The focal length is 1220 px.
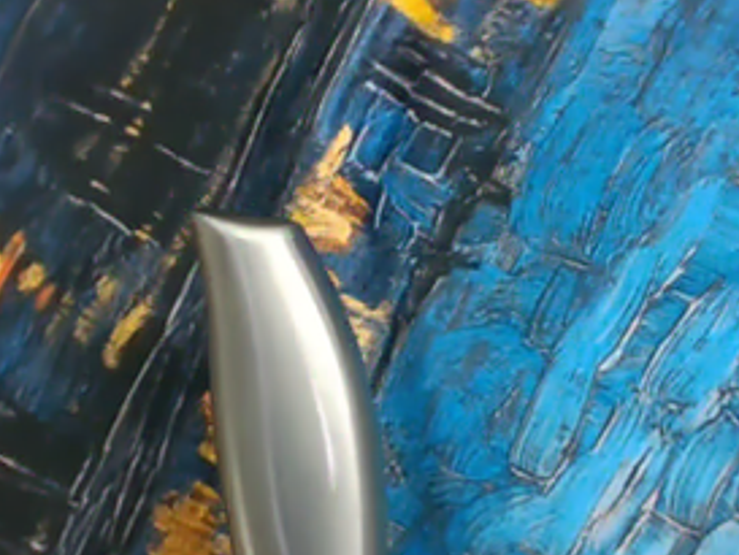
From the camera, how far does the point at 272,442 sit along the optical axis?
0.17 m

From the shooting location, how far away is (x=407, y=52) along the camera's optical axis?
0.984ft

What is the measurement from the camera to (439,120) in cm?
30.1

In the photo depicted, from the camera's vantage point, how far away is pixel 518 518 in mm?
303

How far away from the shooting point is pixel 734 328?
0.995 feet

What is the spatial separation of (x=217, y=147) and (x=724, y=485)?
15.1 centimetres

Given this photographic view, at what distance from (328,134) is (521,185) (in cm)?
4.9

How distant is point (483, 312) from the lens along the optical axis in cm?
30.2

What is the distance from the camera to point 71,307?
11.81 inches

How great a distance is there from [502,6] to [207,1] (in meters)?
0.07

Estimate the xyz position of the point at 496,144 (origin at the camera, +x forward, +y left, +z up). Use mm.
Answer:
(301, -31, 32)

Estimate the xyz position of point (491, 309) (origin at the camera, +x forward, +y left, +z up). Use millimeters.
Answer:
(302, -30, -8)

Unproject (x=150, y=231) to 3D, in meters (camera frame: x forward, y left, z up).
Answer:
(0.300, 0.054, 0.011)

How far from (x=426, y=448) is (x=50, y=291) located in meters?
0.10

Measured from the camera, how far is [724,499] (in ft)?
1.00

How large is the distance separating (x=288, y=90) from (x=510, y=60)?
0.179ft

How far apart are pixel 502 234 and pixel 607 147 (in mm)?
33

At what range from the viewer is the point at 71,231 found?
29.9cm
